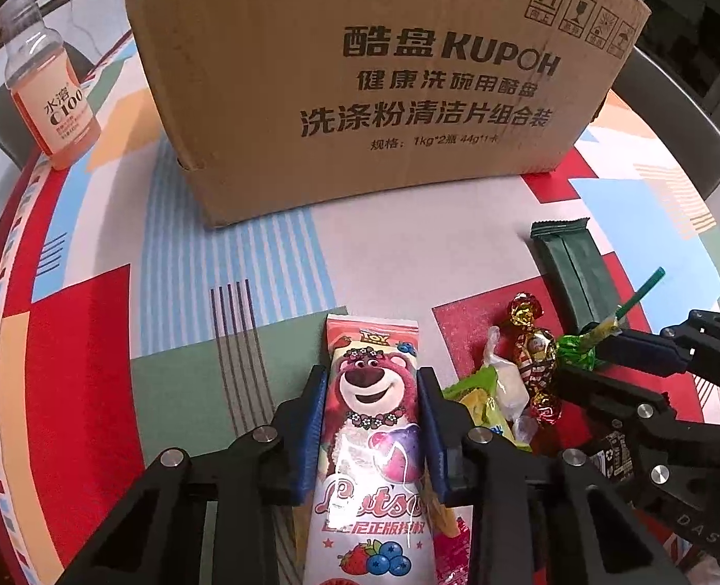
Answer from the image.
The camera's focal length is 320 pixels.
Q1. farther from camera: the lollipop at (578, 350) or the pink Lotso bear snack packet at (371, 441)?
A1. The lollipop.

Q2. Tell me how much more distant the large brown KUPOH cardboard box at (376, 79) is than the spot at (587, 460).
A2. 38 millimetres.

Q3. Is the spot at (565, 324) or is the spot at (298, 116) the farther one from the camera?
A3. The spot at (565, 324).

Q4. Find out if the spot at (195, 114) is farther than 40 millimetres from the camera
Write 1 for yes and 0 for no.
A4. 1

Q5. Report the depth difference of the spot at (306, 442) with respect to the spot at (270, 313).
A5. -55 millimetres.

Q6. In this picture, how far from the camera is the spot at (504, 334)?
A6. 132 millimetres.

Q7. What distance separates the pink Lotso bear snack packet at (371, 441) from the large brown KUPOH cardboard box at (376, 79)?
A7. 125 millimetres.

